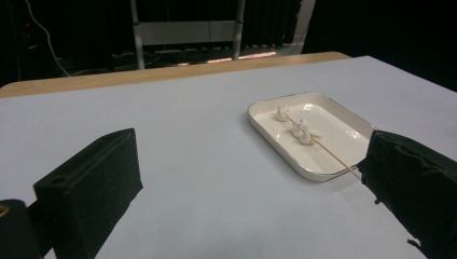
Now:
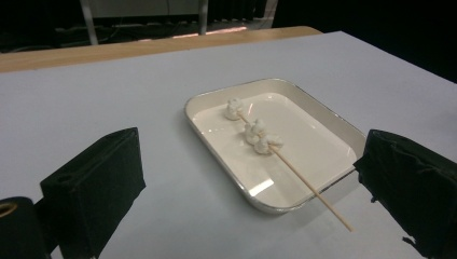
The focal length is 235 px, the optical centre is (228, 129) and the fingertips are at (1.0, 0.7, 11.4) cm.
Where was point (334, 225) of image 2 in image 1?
[361, 191]
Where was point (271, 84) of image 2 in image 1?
[309, 97]
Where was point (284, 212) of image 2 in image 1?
[323, 179]
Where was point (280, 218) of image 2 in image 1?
[321, 185]
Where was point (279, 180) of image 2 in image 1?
[319, 161]
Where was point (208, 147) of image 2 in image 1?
[266, 137]
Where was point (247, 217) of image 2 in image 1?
[297, 182]
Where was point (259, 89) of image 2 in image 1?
[300, 100]
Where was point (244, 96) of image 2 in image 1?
[289, 105]
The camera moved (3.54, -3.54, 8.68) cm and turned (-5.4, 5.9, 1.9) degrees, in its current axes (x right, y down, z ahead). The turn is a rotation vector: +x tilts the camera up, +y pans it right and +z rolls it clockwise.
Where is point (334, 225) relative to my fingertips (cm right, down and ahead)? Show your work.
In image 1: (361, 191)
Lens distortion: small
Corrected for the turn = (361, 191) rotated by (5.4, -5.9, -1.9) degrees = (330, 162)
Shift in y = 162 - 225 = -63 px
Pixels from centre = 162 - 129 = 33 px
Depth = (focal length * move down - pixels from centre * move ahead) / shift = (235 * (-3.54) - 33 * 8.68) / (-63) = (-831.9 - 286.44) / (-63) = -1118.34 / (-63) = 17.8 cm
Right of the camera = (x - centre x) * depth / focal length = (334 - 228) * 17.8 / 235 = 8.0 cm
Down from the camera = (y - centre y) * depth / focal length = (225 - 129) * 17.8 / 235 = 7.3 cm
From the fingertips = (right, down, depth) - fingertips = (8.0, 7.3, 17.8) - (1.0, 0.7, 11.4) = (7.0, 6.6, 6.4) cm
Between the fingers? no
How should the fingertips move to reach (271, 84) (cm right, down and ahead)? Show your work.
In image 1: (309, 97)
Lens distortion: small, but the point shifts too little to triangulate reliably
Estimated depth: about 30.1 cm
Right of the camera = (x - centre x) * depth / focal length = (271 - 228) * 30.1 / 235 = 5.5 cm
Down from the camera = (y - centre y) * depth / focal length = (84 - 129) * 30.1 / 235 = -5.8 cm
From the fingertips = (right, down, depth) - fingertips = (5.5, -5.8, 30.1) - (1.0, 0.7, 11.4) = (4.5, -6.5, 18.7) cm
Between the fingers? no
